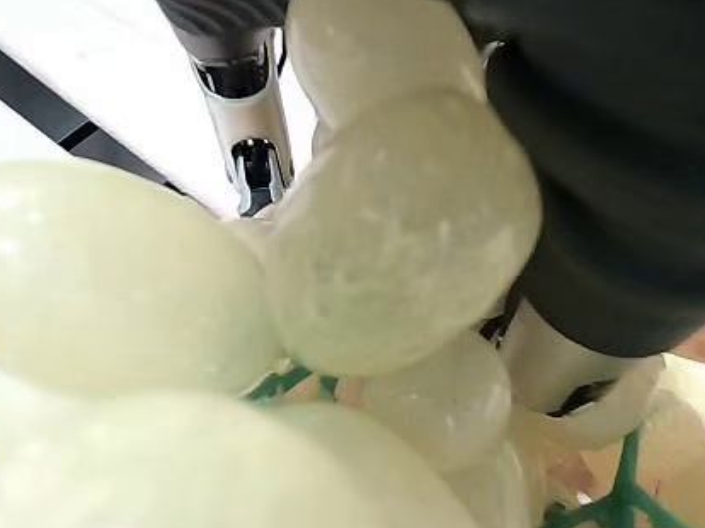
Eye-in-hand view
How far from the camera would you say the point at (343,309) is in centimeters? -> 6.4 centimeters
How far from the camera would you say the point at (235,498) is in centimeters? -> 7.3 centimeters
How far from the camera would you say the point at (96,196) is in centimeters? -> 6.8 centimeters
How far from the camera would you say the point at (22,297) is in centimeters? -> 6.3 centimeters
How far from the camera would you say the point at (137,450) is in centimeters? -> 7.7 centimeters
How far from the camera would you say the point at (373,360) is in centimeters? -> 6.7 centimeters
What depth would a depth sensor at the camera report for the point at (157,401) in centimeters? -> 7.9 centimeters
